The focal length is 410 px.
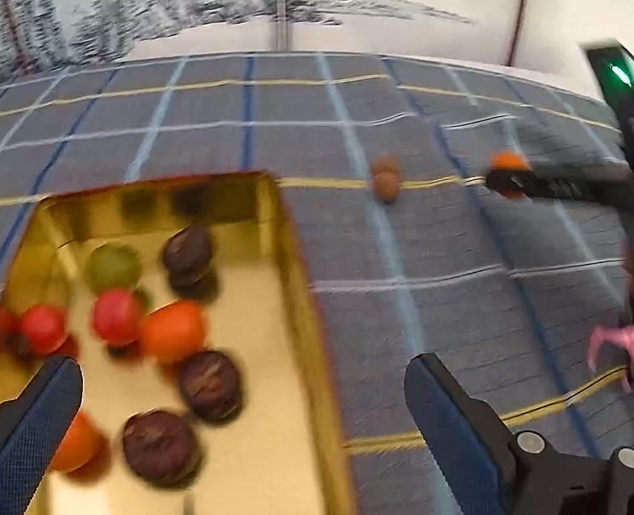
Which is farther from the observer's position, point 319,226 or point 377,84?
point 377,84

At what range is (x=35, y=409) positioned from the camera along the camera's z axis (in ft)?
0.230

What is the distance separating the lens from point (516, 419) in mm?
218

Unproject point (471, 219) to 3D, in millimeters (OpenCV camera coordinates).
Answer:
(135, -32, 337)

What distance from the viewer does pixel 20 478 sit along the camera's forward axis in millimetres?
58

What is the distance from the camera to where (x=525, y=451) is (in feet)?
0.226

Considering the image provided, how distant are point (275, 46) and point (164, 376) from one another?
0.662 metres

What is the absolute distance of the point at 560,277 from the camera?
0.301 m

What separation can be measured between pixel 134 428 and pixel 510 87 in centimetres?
66.9

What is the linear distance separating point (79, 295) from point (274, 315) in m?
0.137

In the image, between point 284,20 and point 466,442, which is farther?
point 284,20

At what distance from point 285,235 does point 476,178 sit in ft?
0.726

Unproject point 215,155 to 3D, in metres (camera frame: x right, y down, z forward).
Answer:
(-0.095, -0.097, 0.371)

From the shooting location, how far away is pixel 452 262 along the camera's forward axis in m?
0.302

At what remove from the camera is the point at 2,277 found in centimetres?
24.9

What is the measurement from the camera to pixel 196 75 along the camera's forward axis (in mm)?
506

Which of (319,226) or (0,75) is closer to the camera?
(319,226)
